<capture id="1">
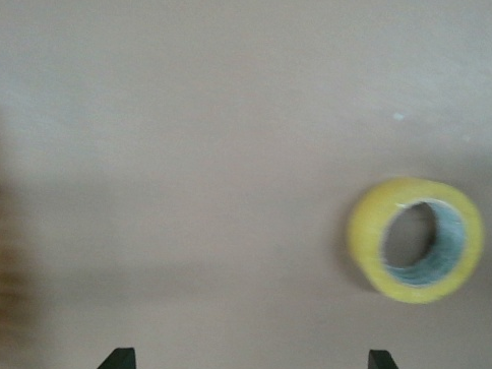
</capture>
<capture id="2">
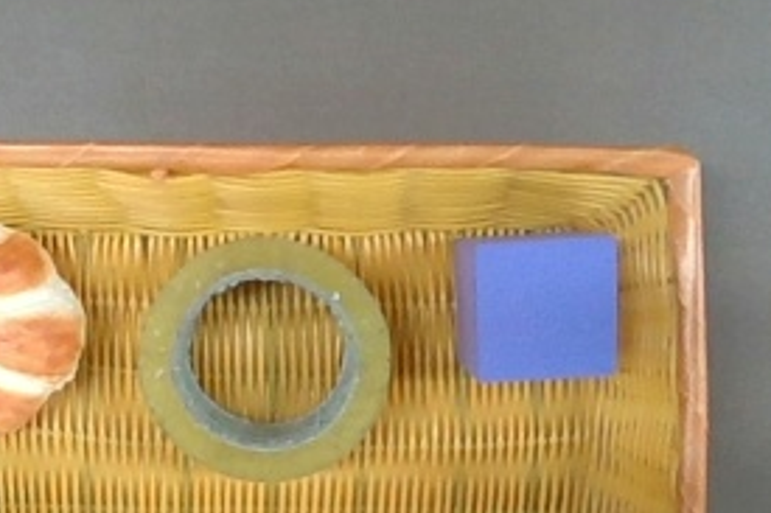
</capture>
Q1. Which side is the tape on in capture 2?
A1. Left.

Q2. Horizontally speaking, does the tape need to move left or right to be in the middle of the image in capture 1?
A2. Left.

